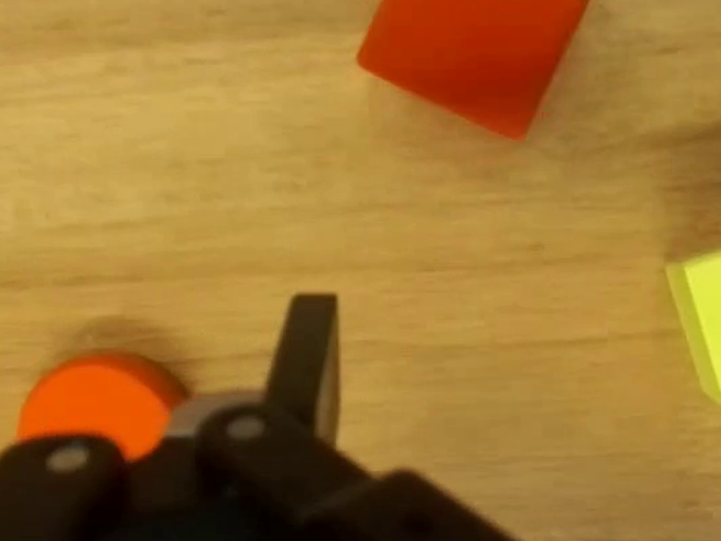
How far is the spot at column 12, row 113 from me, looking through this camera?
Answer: The depth is 21.3 centimetres.
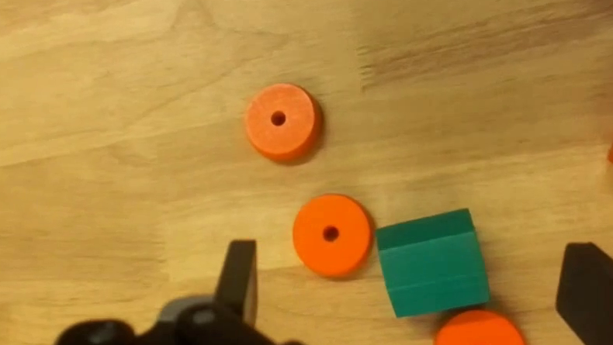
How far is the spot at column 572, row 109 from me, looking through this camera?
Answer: The depth is 24.8 centimetres.
